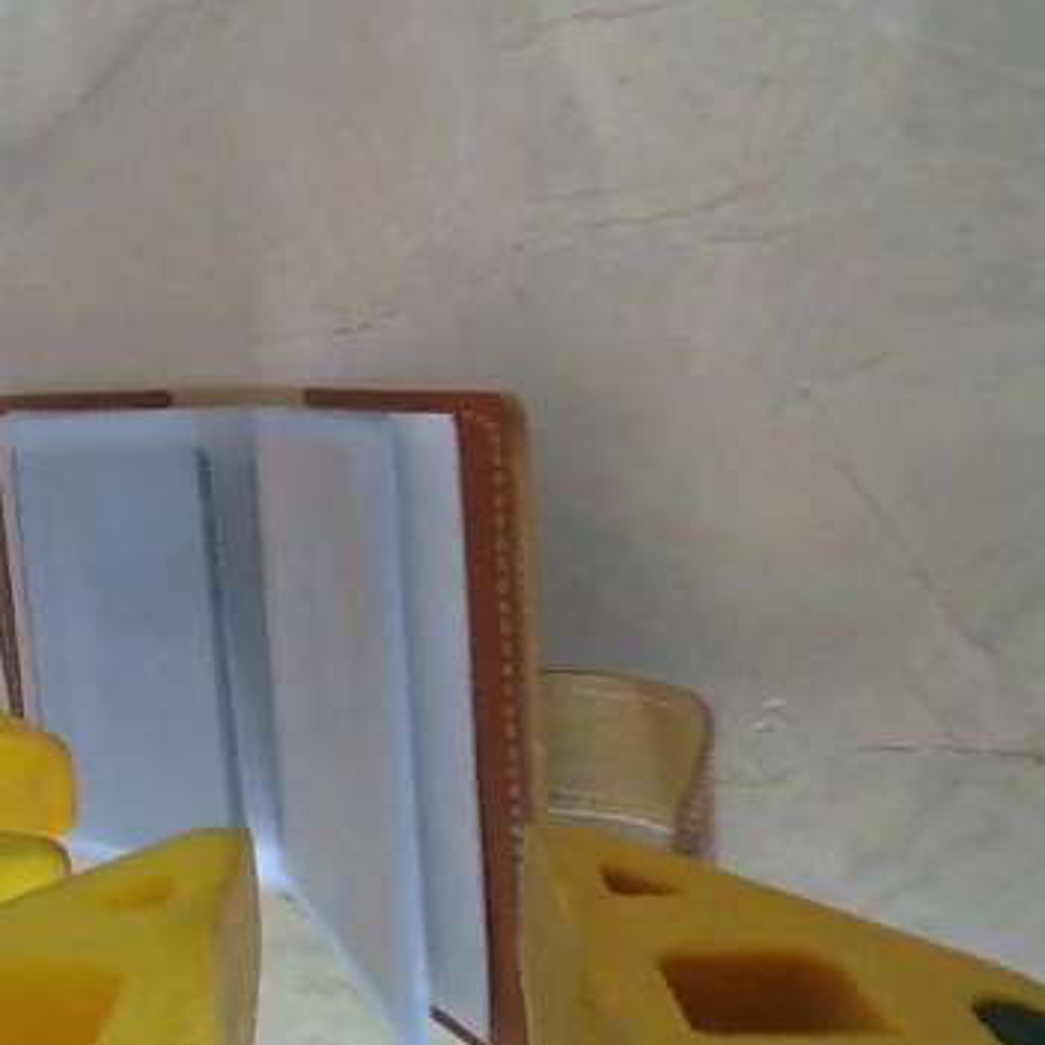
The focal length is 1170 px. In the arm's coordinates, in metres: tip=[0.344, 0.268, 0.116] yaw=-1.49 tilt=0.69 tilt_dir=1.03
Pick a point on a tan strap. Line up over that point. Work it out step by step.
Tan strap: at (623, 736)
Where the gripper would land: (757, 635)
Gap right in the image ≈ -0.021 m
Gap up in the image ≈ -0.018 m
Image right, in the arm's axes = (cos(yaw), sin(yaw)) = (cos(-1.49), sin(-1.49)) = (0.081, -0.997)
Image up, in the arm's axes = (-sin(yaw), cos(yaw)) = (0.997, 0.081)
Move = gap right × image right + gap up × image up = -0.021 × (0.081, -0.997) + (-0.018) × (0.997, 0.081) = (-0.020, 0.019) m
Goal = tip + move = (0.344, 0.268) + (-0.020, 0.019) = (0.324, 0.287) m
Distance to move = √((-0.020)² + 0.019²) = 0.028 m
Lined up to begin with (within 0.02 m)? 0.028 ≥ 0.02, so no
